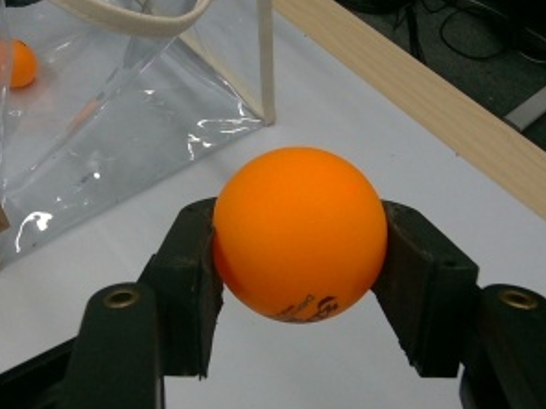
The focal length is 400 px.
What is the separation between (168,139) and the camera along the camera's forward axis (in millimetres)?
337

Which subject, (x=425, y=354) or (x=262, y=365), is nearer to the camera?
(x=425, y=354)

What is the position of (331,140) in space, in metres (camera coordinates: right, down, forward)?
(0.050, -0.055, 0.351)

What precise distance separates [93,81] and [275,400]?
0.311m

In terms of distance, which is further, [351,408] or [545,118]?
[545,118]

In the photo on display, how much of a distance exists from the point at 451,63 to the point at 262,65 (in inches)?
52.99

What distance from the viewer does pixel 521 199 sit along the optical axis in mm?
362

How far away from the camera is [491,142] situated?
396 mm

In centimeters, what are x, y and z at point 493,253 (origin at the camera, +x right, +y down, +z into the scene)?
(16.7, 3.7, 30.6)

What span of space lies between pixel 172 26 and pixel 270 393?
207mm

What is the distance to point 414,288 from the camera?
7.6 cm

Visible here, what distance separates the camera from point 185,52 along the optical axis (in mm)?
394

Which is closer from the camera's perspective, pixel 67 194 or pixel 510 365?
pixel 510 365

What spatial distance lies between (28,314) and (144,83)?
22.0cm

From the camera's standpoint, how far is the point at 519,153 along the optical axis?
1.285ft

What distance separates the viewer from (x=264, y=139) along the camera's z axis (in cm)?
34.6

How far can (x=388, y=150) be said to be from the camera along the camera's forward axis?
352mm

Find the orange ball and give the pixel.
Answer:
(297, 234)
